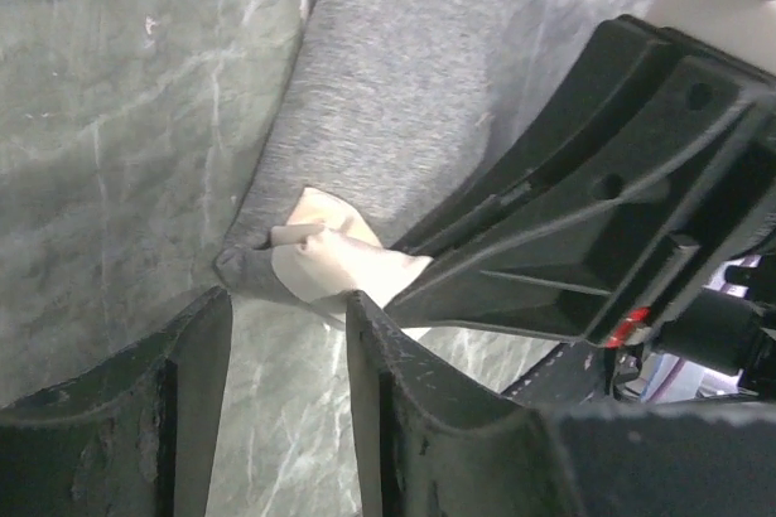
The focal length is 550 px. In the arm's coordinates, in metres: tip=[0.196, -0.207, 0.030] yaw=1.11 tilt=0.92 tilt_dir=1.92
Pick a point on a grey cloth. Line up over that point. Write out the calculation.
Grey cloth: pixel (461, 9)
Spot straight below the gripper: (276, 292)
Gap right in the picture ~ 0.083 m
Gap up in the picture ~ 0.081 m
Picture right, in the arm's axes = (cos(yaw), sin(yaw)) = (cos(1.11), sin(1.11)) = (0.445, 0.896)
Picture up, in the arm's axes = (-sin(yaw), cos(yaw)) = (-0.896, 0.445)
Move = gap right * picture right + gap up * picture up = 0.083 * (0.445, 0.896) + 0.081 * (-0.896, 0.445) = (-0.036, 0.110) m
Target = tip + move = (0.196, -0.207) + (-0.036, 0.110) = (0.160, -0.097) m
Length of the move = sqrt((-0.036)**2 + 0.110**2) = 0.116 m
Lined up before moving (within 0.02 m)? 0.116 >= 0.02, so no
